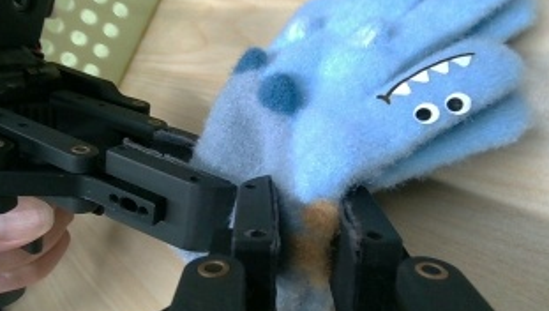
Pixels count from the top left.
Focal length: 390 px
Question: I wonder if the surface at 161,189 is further away from the camera than the glove at pixel 382,91. Reply YES or NO.
Answer: YES

Question: Tell me which of the surface at 117,108 and the surface at 413,62 is more distant from the lens.
Answer: Between the surface at 413,62 and the surface at 117,108, the one that lies farther from the camera is the surface at 117,108.

Question: How far away from the viewer does the surface at 198,211 sit? A rough figure will do.
Answer: From the lens, the surface at 198,211 is about 111 millimetres away.

